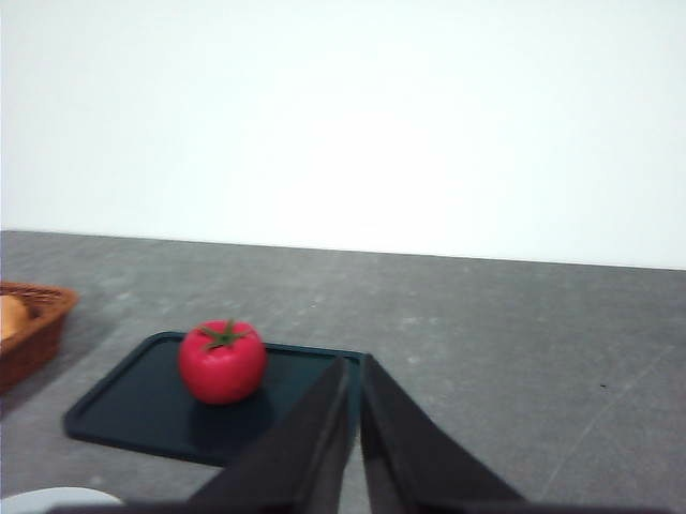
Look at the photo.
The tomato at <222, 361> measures 79 millimetres across.
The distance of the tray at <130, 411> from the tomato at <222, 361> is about 108 millimetres.
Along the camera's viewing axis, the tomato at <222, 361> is 432 millimetres out.
